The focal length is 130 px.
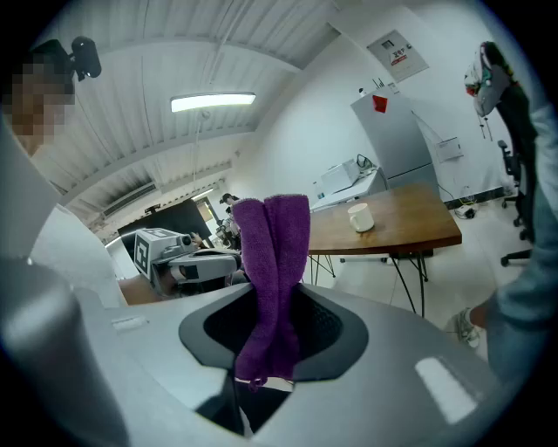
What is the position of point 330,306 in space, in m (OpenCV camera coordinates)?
(0.030, 0.048, 0.063)

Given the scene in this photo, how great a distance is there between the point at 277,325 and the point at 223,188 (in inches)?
215.95

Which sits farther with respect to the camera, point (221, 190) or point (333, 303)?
point (221, 190)

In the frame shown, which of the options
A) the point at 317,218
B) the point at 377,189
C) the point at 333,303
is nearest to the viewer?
the point at 333,303

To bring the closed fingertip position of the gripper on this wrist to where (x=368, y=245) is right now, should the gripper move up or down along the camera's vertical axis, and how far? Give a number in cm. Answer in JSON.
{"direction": "down", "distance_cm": 3.4}

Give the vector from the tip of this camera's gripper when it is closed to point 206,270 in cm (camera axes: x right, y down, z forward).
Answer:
(-8.3, 1.1, 4.6)

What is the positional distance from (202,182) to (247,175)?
1.772m

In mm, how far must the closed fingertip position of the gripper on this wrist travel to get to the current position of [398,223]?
544

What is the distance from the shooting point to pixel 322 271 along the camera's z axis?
1499 mm

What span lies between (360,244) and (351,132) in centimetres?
203.4

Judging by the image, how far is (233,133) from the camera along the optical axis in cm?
261.5

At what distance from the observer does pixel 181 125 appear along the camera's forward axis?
172.5 cm

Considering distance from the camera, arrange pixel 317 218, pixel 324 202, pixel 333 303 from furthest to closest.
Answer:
pixel 324 202 → pixel 317 218 → pixel 333 303

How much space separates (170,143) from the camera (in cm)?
183.4

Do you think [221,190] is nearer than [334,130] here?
No

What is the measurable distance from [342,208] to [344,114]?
1732 mm

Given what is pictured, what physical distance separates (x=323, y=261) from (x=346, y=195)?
0.931 m

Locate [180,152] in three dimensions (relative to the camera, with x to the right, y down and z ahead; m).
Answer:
(-2.130, -1.512, 2.350)

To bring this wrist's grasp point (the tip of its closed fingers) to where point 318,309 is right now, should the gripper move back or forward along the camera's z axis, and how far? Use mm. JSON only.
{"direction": "back", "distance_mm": 38}

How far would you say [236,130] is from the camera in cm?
266.6

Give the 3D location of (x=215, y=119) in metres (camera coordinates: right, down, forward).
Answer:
(-1.195, -2.007, 2.097)

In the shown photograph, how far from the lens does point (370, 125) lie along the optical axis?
3.222ft

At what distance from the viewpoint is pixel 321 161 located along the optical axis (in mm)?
2205

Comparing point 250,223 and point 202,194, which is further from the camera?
point 202,194

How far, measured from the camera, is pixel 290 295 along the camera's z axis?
0.095 meters

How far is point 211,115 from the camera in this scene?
1.942 metres

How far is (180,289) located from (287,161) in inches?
115.66
